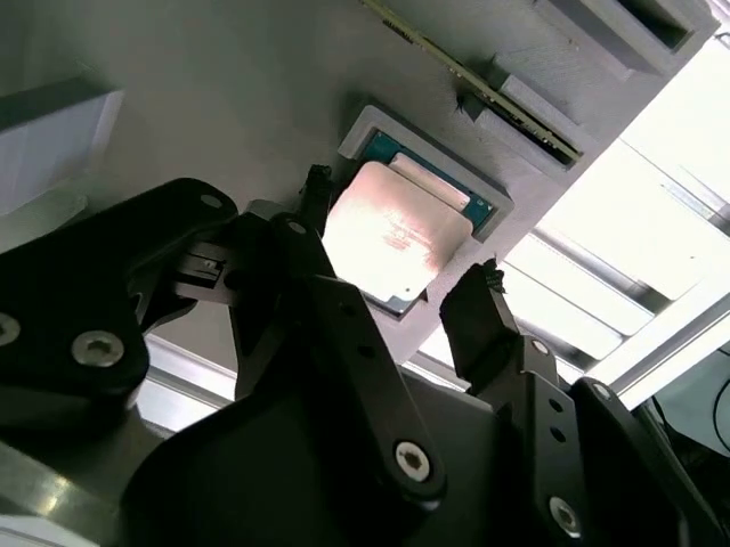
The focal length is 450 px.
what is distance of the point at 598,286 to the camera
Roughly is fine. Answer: ~18 cm.
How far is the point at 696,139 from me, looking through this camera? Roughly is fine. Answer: ~15 cm.
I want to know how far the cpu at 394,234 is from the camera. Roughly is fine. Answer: ~15 cm.
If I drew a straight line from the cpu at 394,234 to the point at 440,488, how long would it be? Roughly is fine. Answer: ~10 cm.
